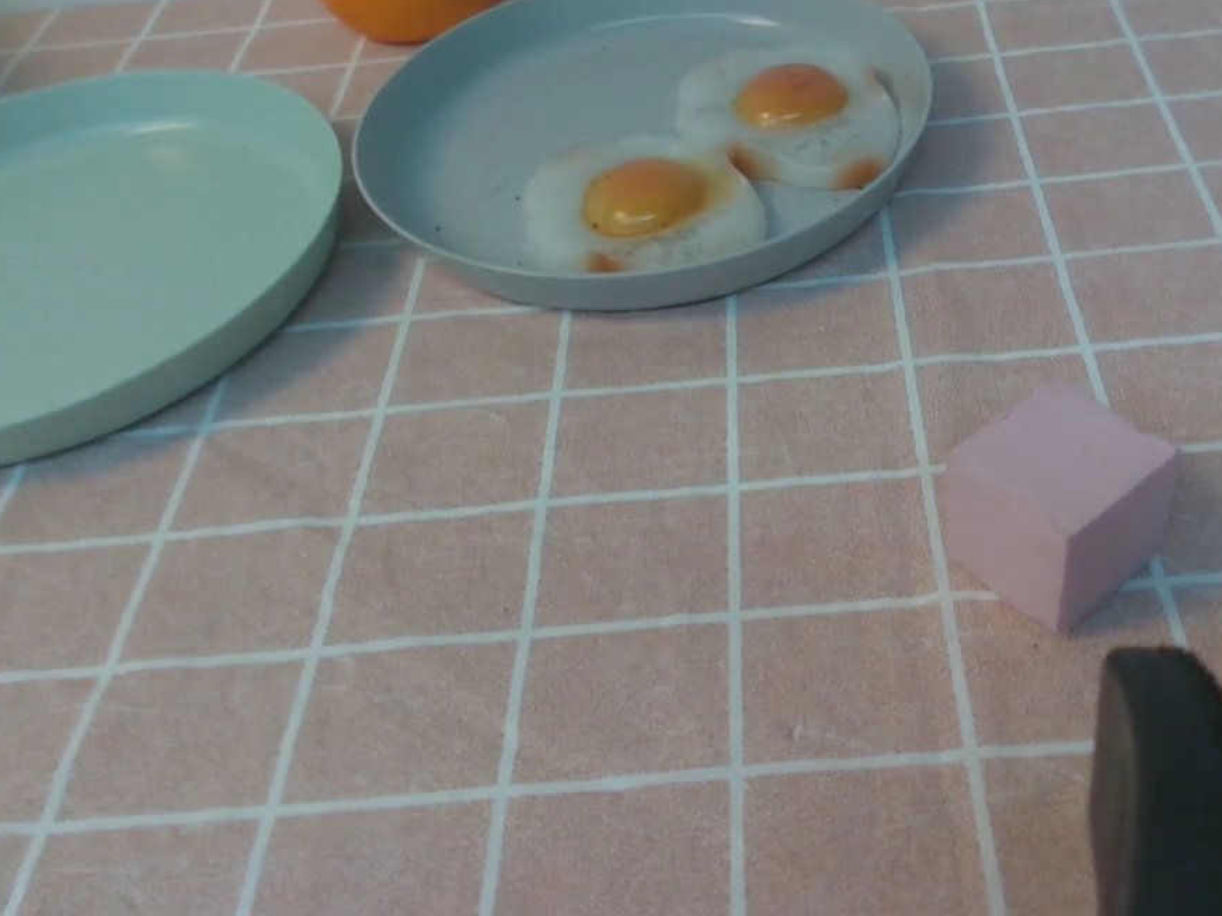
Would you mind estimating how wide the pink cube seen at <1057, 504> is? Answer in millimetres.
roughly 49 mm
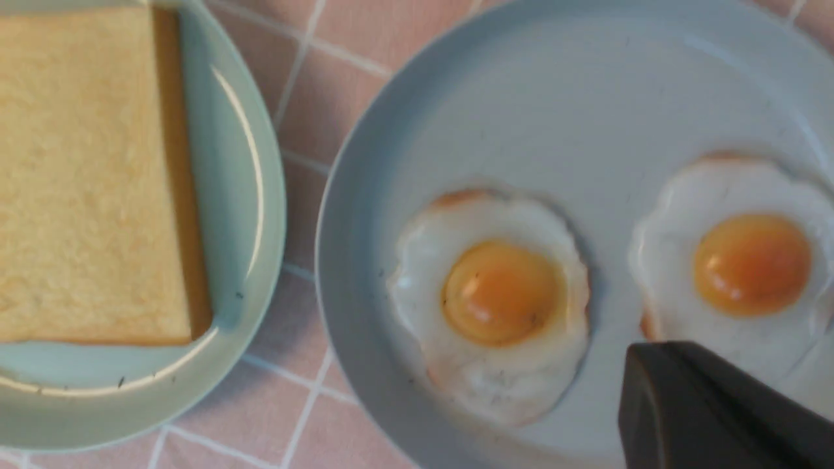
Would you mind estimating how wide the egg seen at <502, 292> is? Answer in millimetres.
roughly 66 mm
